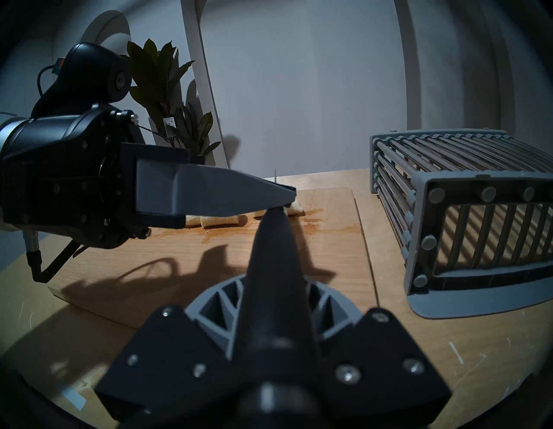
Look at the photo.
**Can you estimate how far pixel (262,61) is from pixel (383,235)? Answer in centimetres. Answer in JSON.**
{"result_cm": 157.3}

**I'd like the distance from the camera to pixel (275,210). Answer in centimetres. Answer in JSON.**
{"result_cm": 12.0}

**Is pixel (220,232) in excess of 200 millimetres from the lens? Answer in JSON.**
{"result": true}

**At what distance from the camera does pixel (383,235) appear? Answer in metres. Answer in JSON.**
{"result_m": 0.219}

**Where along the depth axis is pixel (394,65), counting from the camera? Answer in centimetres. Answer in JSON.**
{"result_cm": 103.1}

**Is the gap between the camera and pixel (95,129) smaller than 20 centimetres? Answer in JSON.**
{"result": true}

